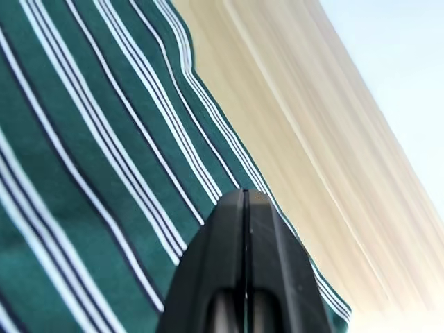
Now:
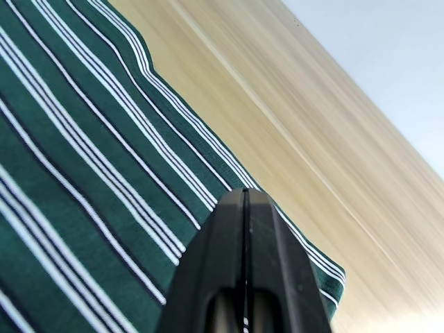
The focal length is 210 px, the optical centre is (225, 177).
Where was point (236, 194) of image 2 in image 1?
on the gripper
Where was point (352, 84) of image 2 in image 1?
[379, 114]
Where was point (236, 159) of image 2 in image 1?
[265, 182]
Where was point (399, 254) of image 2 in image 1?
[392, 295]
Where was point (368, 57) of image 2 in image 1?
[403, 90]
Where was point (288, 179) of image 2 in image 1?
[308, 207]
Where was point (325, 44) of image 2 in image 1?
[363, 67]
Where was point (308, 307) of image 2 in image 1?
on the gripper
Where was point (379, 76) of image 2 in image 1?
[408, 112]
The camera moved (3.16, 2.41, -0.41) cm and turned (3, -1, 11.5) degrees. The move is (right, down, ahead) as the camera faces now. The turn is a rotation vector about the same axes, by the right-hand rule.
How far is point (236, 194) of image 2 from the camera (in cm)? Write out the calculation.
In image 1: it moves with the camera, so can't triangulate
Depth: about 8.3 cm
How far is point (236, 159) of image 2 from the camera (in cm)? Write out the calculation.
In image 1: (265, 182)
Lens distortion: small
With the camera's turn undone = (265, 182) rotated by (-3, 1, -11.5) degrees = (270, 184)
Disparity in x = 270 - 236 = 34 px
Pixels from centre = 270 - 225 = 45 px
Depth = (focal length * move right - pixels from centre * move ahead) / disparity = (210 * 3.16 - 45 * (-0.41)) / 34 = (663.6 - (-18.45)) / 34 = 682.05 / 34 = 20.1 cm
